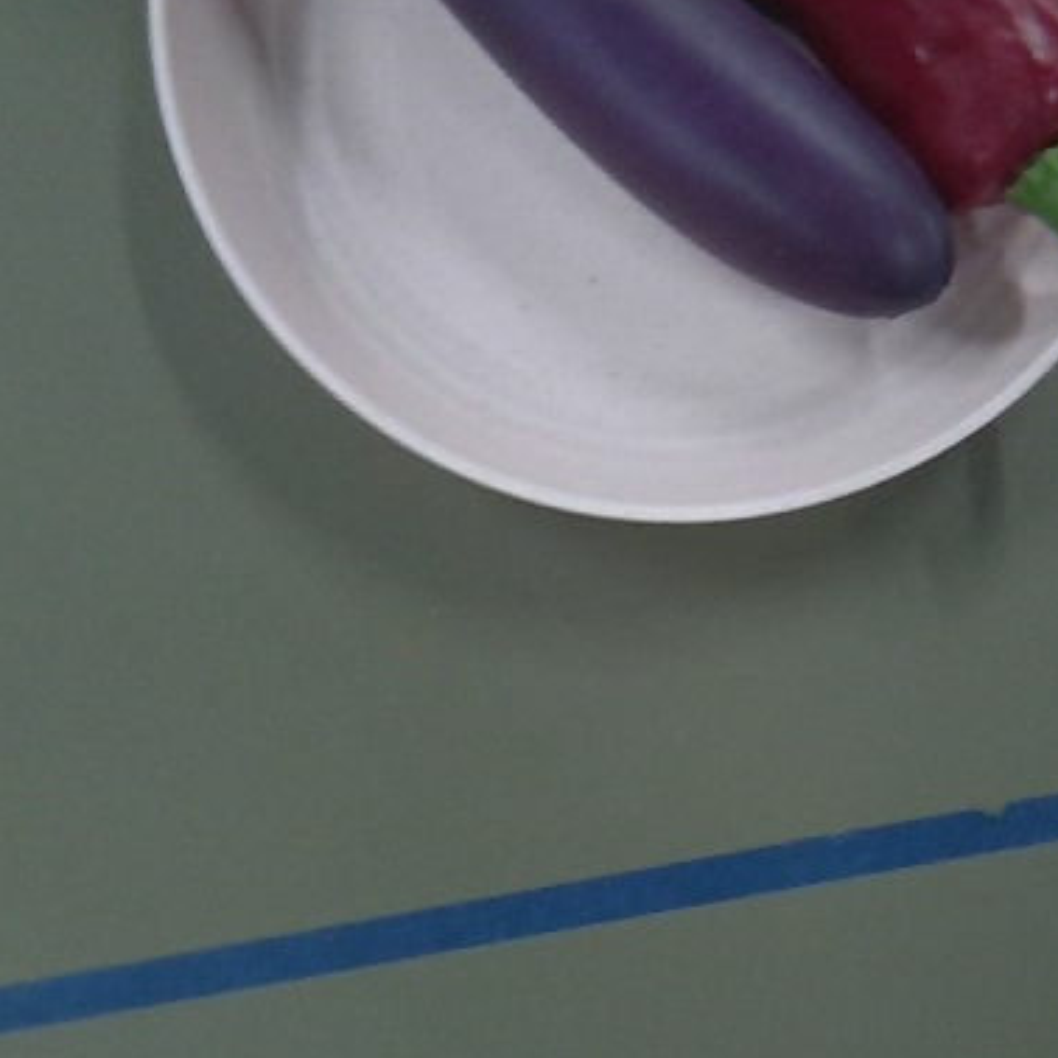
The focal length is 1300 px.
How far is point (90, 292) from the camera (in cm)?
27.7
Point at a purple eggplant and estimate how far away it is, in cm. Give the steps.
Position in the image: (661, 68)
Opposite edges: (627, 187), (774, 26)
Span in the image = √((774 - 627)² + (187 - 26)²) = 218 px
Physical span ≈ 3.9 cm
Depth = focal length × physical span / span in the image = 1300 × 3.9 / 218 = 23.3 cm
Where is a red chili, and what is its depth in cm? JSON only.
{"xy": [983, 68], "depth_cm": 23.6}
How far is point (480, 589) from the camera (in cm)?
27.8
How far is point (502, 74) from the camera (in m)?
0.27
